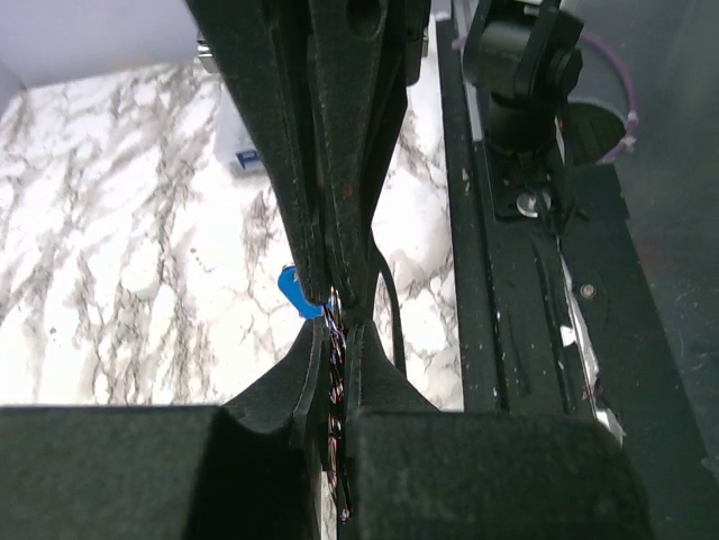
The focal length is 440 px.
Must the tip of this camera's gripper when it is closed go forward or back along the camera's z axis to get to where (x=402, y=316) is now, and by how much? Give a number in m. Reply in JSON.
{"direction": "forward", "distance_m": 0.236}

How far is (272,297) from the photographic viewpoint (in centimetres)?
42.4

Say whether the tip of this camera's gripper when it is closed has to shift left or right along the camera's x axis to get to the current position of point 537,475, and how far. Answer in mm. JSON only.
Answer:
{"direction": "right", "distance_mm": 19}

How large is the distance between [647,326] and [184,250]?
1.450 feet

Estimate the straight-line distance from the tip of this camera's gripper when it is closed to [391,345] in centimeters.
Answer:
23.1

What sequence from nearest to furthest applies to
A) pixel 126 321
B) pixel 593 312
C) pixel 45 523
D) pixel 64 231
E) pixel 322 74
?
pixel 45 523, pixel 322 74, pixel 593 312, pixel 126 321, pixel 64 231

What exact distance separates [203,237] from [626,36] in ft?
1.756

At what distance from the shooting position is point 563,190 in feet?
1.339

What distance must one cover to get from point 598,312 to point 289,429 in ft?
1.145

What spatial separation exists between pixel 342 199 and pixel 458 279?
29.8cm

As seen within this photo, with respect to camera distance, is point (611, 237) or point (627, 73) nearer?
point (611, 237)

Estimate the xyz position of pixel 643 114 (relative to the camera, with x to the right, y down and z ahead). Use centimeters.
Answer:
(28.5, -16.4, 44.3)

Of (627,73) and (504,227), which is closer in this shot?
(504,227)

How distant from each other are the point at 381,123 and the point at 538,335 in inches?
10.87

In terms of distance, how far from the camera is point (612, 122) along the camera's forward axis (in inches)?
17.57

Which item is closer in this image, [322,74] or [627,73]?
[322,74]

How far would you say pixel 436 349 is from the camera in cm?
36.4

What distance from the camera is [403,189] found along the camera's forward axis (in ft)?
1.503

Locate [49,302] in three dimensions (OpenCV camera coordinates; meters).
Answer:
(-0.345, 0.029, 0.480)

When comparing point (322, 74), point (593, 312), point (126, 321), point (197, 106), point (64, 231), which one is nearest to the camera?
point (322, 74)

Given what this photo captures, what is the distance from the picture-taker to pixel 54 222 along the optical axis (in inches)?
21.55

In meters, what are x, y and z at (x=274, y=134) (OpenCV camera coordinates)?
(-0.022, -0.035, 0.108)

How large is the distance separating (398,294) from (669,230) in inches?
9.39

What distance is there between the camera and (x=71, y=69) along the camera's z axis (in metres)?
0.738

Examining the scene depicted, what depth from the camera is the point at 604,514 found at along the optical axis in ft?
0.094

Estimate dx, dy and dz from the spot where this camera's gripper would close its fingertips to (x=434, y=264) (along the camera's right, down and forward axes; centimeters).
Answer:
(7.2, -2.8, 25.6)

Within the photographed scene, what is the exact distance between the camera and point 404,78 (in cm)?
14.0
